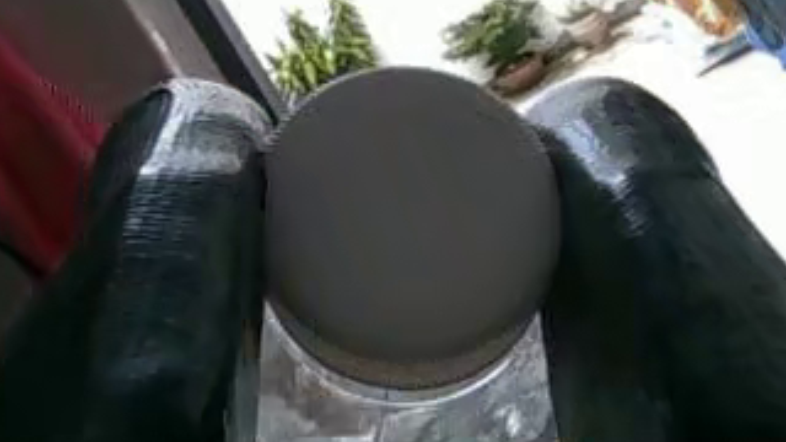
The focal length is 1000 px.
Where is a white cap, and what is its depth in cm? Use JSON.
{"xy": [408, 187], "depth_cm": 8.8}
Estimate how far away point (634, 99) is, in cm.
9.1
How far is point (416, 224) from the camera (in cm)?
8.7
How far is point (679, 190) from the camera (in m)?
0.08
